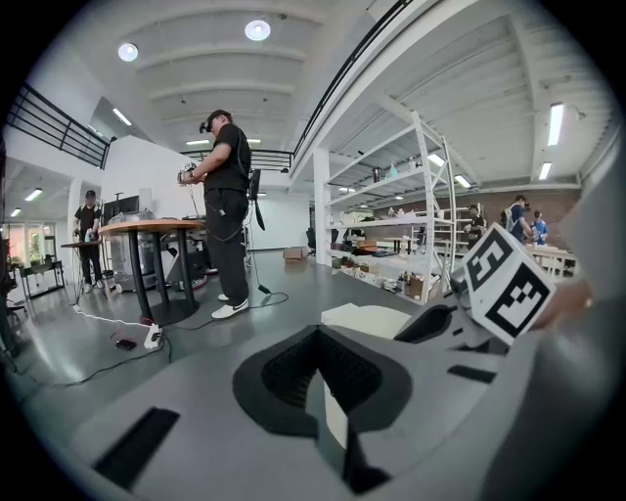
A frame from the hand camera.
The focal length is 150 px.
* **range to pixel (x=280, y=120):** 4.69 meters.
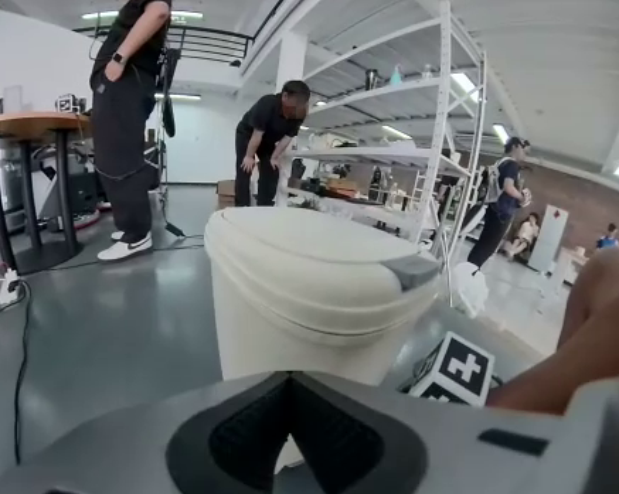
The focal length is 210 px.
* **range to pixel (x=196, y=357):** 0.48 meters.
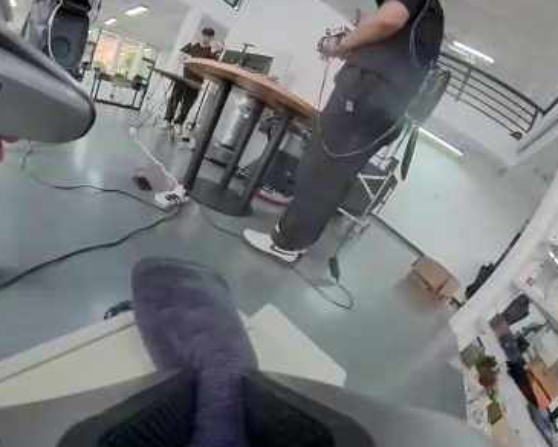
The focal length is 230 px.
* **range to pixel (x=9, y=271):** 0.34 meters.
